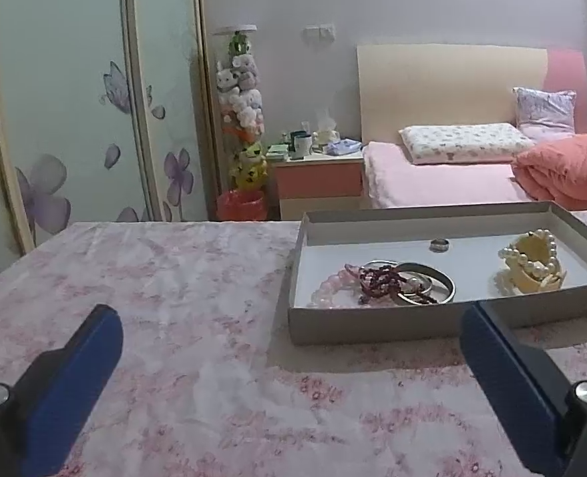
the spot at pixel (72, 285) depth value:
42 cm
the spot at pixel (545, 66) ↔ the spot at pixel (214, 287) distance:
243 cm
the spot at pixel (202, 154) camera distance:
225 cm
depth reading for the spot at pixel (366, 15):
203 cm
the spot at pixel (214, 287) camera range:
41 cm
